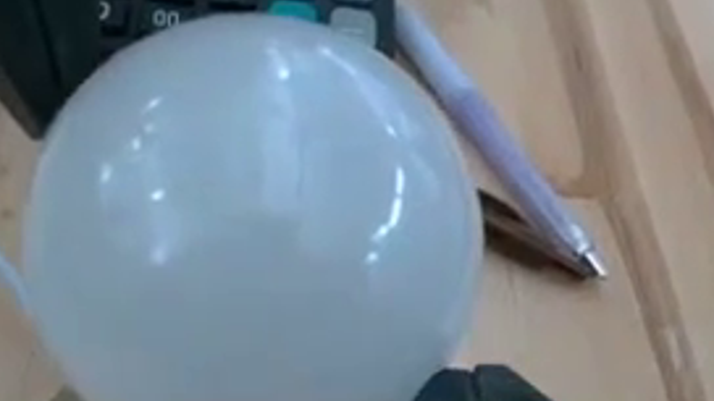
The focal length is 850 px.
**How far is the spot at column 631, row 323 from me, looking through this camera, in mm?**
274 mm

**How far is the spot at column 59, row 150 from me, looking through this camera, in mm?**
111 mm

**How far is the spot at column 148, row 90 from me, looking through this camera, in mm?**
108 mm

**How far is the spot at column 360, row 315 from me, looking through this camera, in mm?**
103 mm

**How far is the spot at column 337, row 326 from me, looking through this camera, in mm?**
102 mm

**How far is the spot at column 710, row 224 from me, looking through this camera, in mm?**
308 mm

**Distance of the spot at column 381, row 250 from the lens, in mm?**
104 mm

